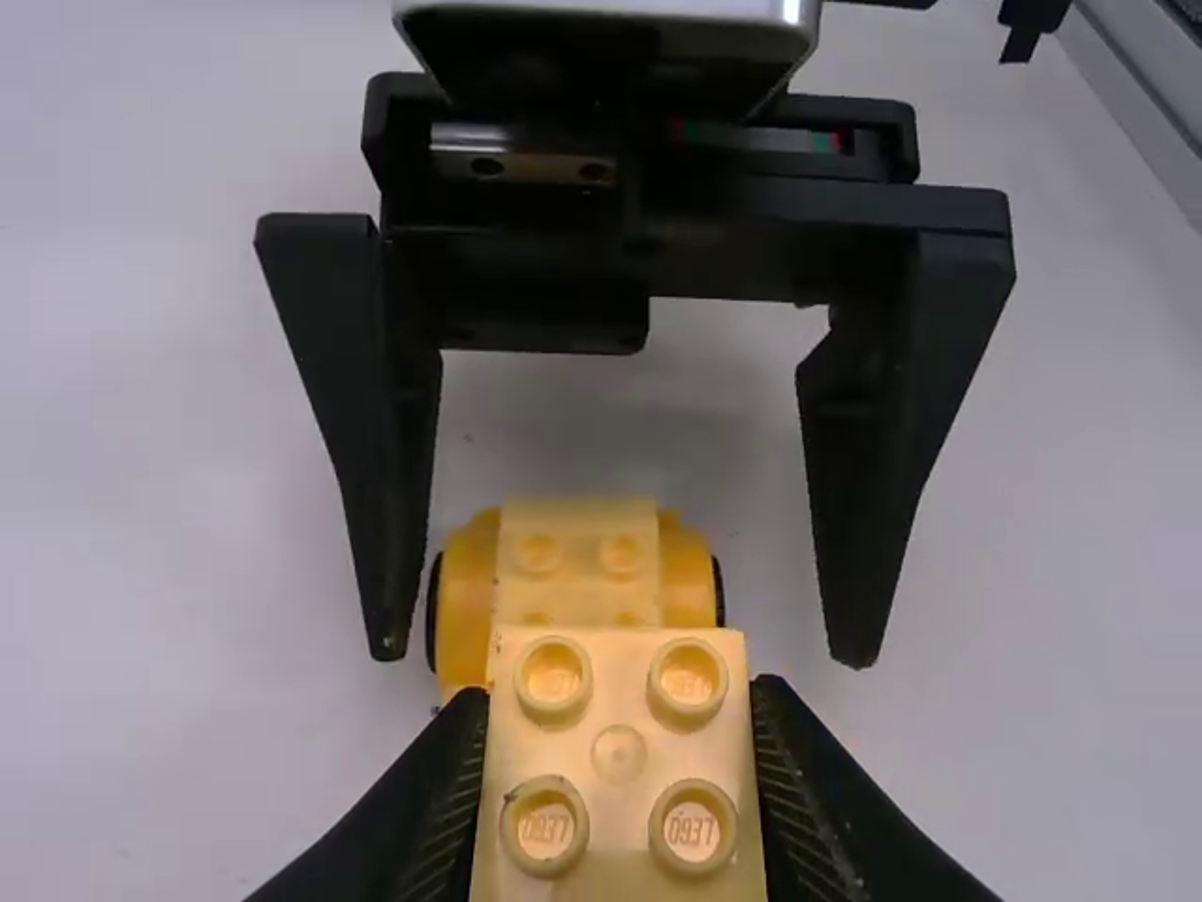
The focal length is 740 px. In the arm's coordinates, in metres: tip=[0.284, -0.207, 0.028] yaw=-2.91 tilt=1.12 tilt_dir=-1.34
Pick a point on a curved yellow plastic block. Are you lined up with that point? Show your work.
Curved yellow plastic block: pixel (620, 756)
Where the gripper would land if lowered straight down: (620, 724)
Error right in the picture ≈ 0.000 m
Error up in the picture ≈ -0.006 m
Picture right, in the arm's axes = (cos(yaw), sin(yaw)) = (cos(-2.91), sin(-2.91)) = (-0.973, -0.230)
Picture up, in the arm's axes = (-sin(yaw), cos(yaw)) = (0.230, -0.973)
Move = error right × picture right + error up × picture up = 0.000 × (-0.973, -0.230) + (-0.006) × (0.230, -0.973) = (-0.001, 0.006) m
New position = tip + move = (0.284, -0.207) + (-0.001, 0.006) = (0.283, -0.201) m
Distance to move = √((-0.001)² + 0.006²) = 0.006 m
Lined up (within 0.02 m)? 0.006 < 0.02, so yes
